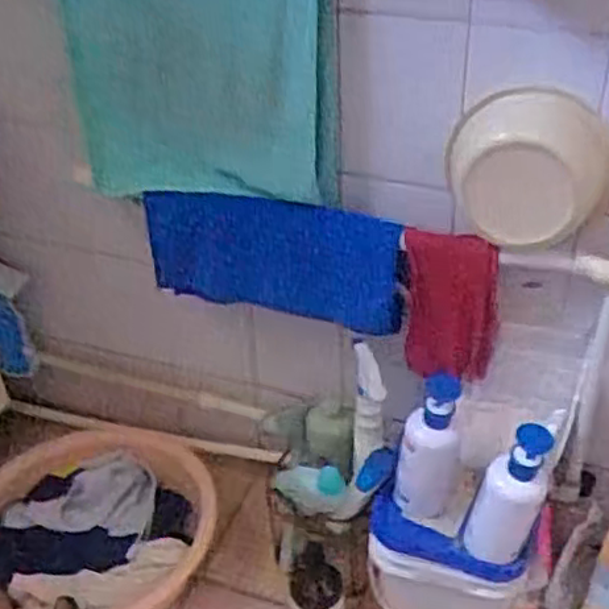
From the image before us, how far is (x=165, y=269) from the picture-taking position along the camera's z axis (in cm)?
117.8

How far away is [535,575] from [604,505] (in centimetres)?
14.3

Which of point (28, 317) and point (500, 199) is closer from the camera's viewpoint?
point (500, 199)

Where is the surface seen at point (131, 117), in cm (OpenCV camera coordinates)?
(-22.0, -23.6, 107.4)

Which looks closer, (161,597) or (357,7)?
(357,7)

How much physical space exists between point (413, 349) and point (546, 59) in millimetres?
405

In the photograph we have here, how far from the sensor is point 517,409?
1125 millimetres

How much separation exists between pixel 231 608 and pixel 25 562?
298mm

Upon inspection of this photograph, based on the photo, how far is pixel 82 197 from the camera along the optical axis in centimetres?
120.1

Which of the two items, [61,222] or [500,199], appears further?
[61,222]

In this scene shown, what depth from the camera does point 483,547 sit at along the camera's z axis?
1.01m

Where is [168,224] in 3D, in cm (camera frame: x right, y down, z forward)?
(-18.6, -10.8, 114.6)

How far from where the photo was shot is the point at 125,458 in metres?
1.32

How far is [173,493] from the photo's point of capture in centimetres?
127.7

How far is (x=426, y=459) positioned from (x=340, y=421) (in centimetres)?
20.2

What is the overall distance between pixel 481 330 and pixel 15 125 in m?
0.68

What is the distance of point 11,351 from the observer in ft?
4.51

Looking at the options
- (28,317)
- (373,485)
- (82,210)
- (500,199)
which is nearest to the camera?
(500,199)

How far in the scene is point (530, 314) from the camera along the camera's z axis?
40.95 inches

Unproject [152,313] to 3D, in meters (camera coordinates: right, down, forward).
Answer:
(-0.242, 0.014, 1.334)

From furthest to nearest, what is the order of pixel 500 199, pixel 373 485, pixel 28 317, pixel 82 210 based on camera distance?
pixel 28 317
pixel 82 210
pixel 373 485
pixel 500 199

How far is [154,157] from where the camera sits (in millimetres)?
1109

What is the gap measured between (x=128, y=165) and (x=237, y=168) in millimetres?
160
